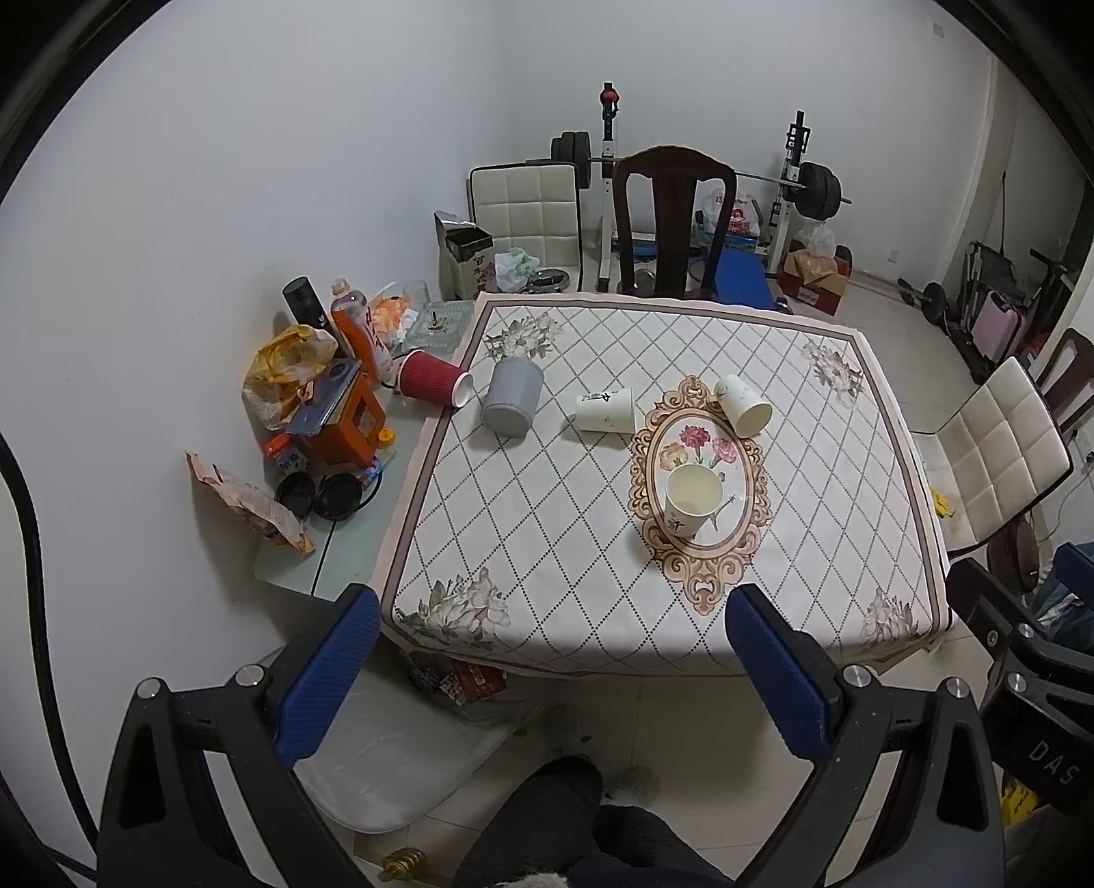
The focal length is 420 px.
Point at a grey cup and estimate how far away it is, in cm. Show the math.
Pixel: (511, 405)
Opposite edges: (498, 436), (525, 356)
Span in pixels = √((525 - 498)² + (436 - 356)²) = 84 px
Real span ≈ 13.3 cm
Depth = focal length × real span / span in pixels = 420 × 13.3 / 84 = 66.5 cm
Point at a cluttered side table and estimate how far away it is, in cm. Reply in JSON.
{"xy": [355, 549], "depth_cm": 57.7}
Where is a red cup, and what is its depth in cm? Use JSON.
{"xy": [433, 378], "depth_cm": 66.4}
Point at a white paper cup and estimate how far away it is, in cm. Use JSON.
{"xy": [692, 499], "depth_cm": 48.5}
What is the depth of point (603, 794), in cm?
83.4
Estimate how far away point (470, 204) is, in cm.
135.6
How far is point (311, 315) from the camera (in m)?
0.61
